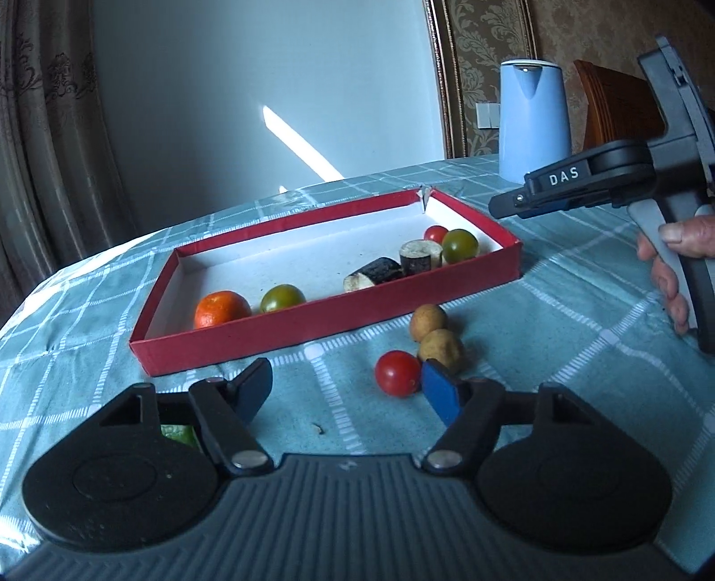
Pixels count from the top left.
depth of the spot at [128, 86]
(in mm) -> The z-distance from the camera to the spot at [128, 86] is 882 millimetres.
Estimate how far from the lens the spot at [565, 263] is. (in mm) -> Relative to the camera, the spot at [565, 263] sits at a depth of 267 millimetres.
Check: the spot at [195, 189] nearer than 500 millimetres to camera? -> No
Depth to the spot at [212, 422], please. (in mm) -> The camera is separated from the spot at [212, 422] by 73 millimetres.
Straight-line distance, the spot at [212, 422] to the spot at [195, 189] in mm? -> The estimated distance from the spot at [195, 189] to the spot at [212, 422] is 1235 millimetres.
Not the pixel distance, the real one: how far is the spot at [190, 232] from the spot at [264, 91] in mm? -> A string stretched from the spot at [190, 232] to the spot at [264, 91] would measure 727 millimetres.
Need to know if the spot at [190, 232] is further from the camera than the spot at [264, 91]. -> No
Camera distance of the spot at [303, 124] in mm? -> As far as I can tell, the spot at [303, 124] is 1043 millimetres from the camera.
